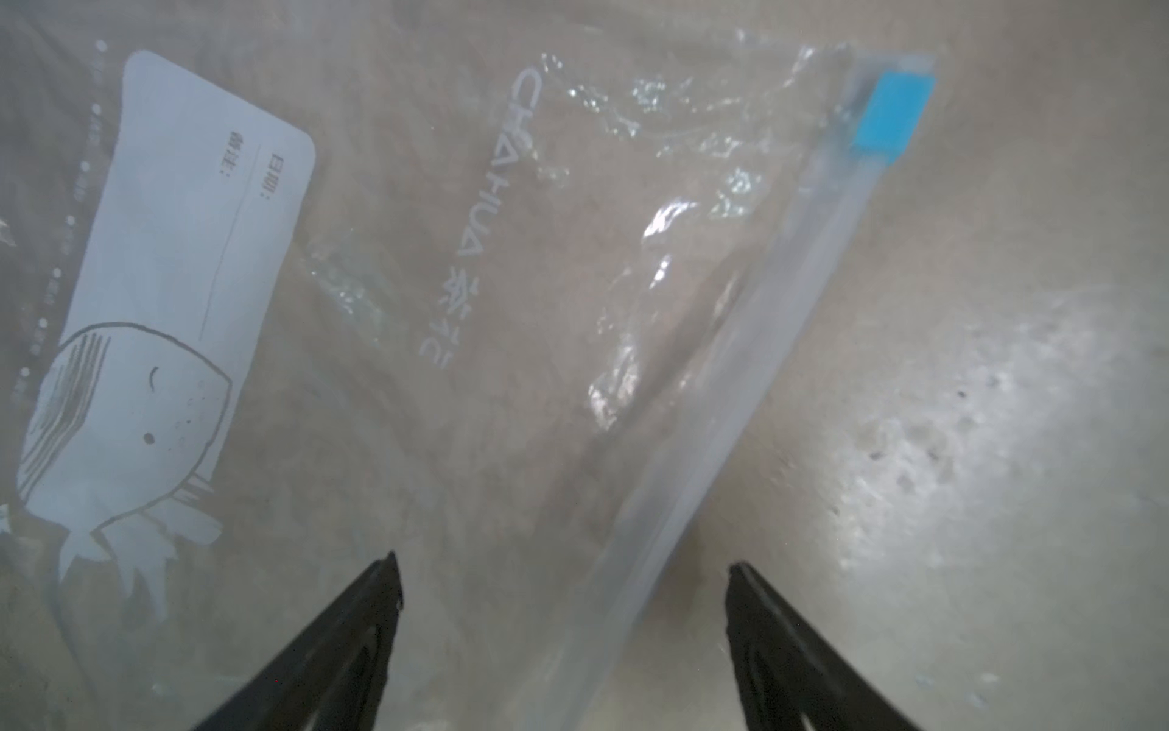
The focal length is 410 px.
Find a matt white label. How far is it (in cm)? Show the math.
Position in the image: (213, 165)
Edges: (102, 560), (227, 93)
Size in pixels = √((227 − 102)² + (560 − 93)²) = 483 px
Actual size ≈ 16.0 cm
Distance = focal length × actual size / size in pixels = 410 × 16.0 / 483 = 13.6 cm
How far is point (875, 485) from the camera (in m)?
0.094
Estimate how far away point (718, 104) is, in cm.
9.5
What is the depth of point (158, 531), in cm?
14.5
